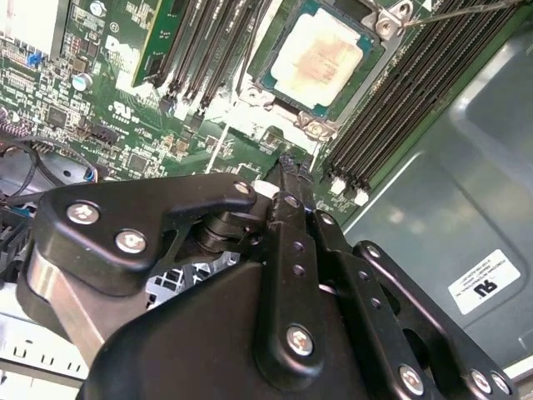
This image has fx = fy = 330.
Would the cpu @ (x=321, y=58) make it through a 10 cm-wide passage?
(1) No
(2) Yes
(2) Yes
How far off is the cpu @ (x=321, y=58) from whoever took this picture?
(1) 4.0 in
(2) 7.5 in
(2) 7.5 in
